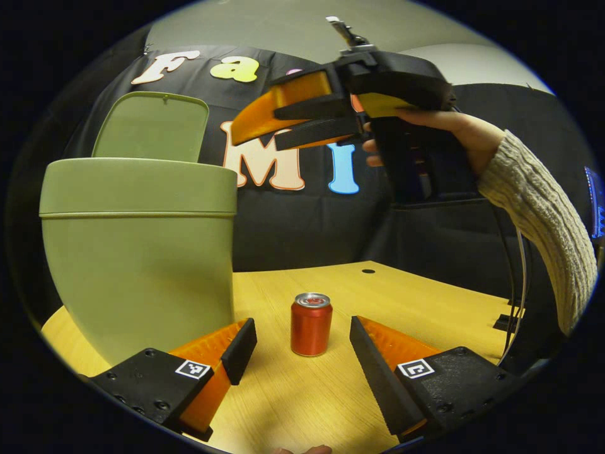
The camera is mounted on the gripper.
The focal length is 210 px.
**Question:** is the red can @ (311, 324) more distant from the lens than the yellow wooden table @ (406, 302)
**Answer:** nope

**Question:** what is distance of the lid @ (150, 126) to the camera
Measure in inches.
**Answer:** roughly 8.4in

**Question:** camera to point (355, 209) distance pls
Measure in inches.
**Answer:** roughly 35.2in

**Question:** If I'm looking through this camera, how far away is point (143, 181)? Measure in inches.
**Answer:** roughly 4.2in

